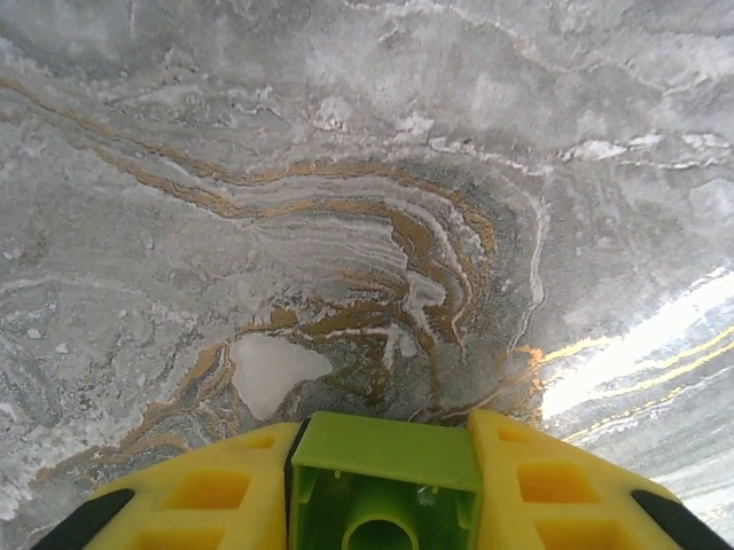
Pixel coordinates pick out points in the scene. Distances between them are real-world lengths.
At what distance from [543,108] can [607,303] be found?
39 millimetres

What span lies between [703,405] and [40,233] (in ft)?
0.461

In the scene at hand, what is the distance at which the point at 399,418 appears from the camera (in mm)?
95

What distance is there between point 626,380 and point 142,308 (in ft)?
0.331

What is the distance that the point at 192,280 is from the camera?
93 millimetres

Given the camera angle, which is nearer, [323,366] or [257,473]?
[257,473]

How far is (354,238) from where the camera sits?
0.088m

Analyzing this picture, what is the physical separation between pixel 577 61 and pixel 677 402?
6.9cm

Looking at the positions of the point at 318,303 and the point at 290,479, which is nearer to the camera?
the point at 290,479

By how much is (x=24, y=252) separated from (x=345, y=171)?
0.233 feet

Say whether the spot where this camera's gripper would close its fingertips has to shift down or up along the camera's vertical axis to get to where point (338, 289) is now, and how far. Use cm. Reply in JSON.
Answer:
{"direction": "up", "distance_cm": 3.2}

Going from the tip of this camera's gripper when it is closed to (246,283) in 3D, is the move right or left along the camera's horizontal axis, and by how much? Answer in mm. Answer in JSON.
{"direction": "left", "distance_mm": 27}

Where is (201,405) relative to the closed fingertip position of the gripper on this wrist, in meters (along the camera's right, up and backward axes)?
(-0.039, 0.006, -0.006)

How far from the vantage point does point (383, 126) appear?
0.273ft

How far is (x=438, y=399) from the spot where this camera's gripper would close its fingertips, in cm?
1.6

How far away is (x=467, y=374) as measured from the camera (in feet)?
0.302

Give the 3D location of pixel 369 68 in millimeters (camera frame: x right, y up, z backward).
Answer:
(0, 38, -81)

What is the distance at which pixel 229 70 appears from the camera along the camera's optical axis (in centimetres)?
8.3

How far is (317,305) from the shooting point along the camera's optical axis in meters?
0.092

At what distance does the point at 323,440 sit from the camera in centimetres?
7.8

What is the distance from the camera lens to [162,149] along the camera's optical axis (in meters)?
0.088

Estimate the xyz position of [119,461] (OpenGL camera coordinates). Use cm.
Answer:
(-5.9, -4.3, -10.4)

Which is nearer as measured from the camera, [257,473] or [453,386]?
[257,473]

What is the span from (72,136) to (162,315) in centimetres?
4.0

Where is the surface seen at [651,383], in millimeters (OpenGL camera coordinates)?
(56, -22, -89)
